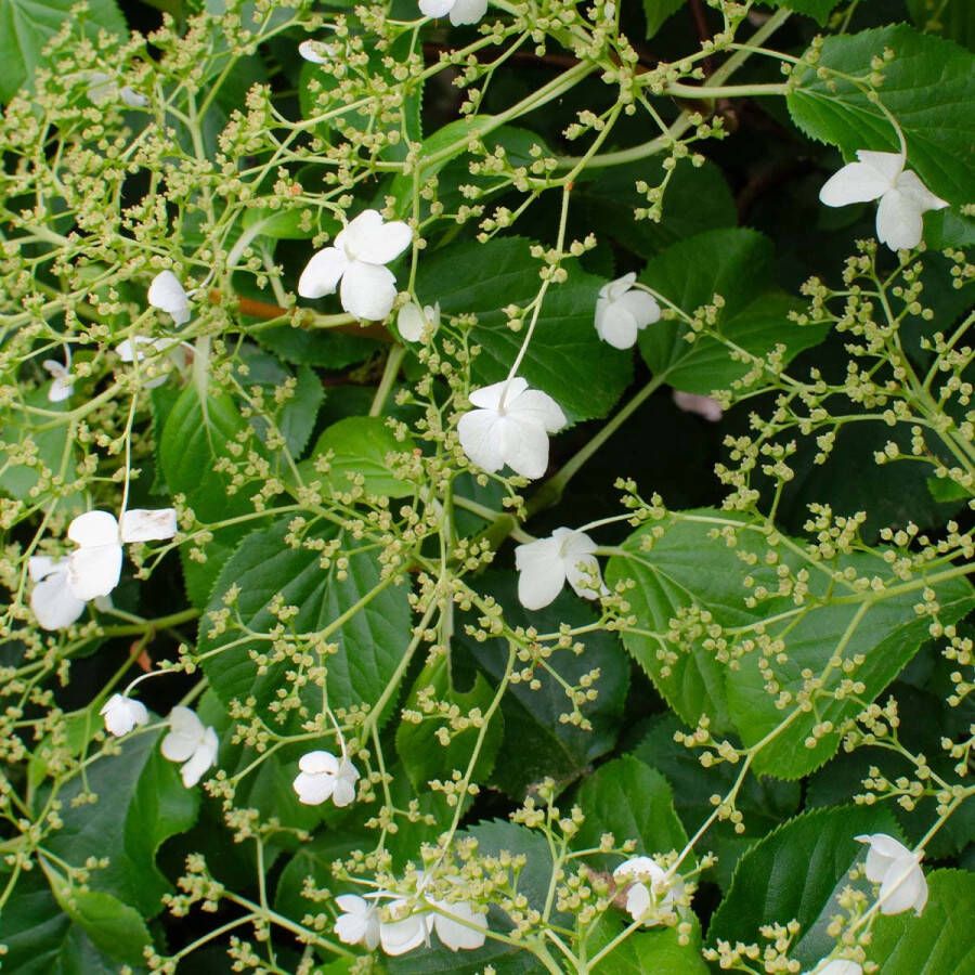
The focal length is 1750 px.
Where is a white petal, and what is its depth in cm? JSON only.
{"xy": [540, 572], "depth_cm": 46.2}
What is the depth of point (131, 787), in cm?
55.9
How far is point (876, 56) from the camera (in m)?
0.44
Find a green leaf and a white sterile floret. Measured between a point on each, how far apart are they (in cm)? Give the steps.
Green leaf: at (555, 326), depth ≈ 49.4 cm
White sterile floret: at (888, 193), depth ≈ 42.5 cm
Offset across the image ≈ 8.3 cm
Depth offset = 49.4 - 42.5 = 6.9 cm
Distance = sqrt(offset across the image^2 + depth offset^2) = sqrt(8.3^2 + 6.9^2) = 10.8 cm
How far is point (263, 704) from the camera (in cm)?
48.3
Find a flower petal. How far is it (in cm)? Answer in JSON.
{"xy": [368, 290], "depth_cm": 43.4}
